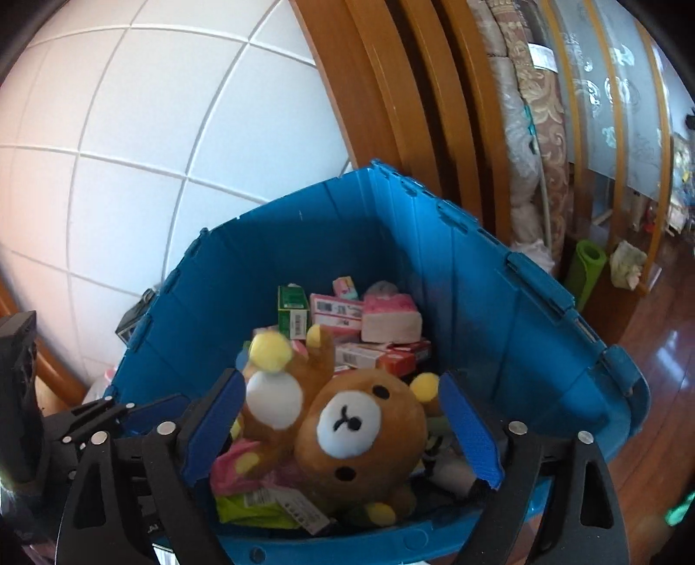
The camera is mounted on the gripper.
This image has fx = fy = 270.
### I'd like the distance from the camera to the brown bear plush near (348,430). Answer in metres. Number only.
0.15

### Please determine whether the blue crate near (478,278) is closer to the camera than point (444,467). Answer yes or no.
Yes

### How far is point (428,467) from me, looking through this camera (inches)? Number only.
10

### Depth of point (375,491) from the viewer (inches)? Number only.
6

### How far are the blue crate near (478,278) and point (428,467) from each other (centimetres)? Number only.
22

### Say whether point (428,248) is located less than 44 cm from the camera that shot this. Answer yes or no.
Yes

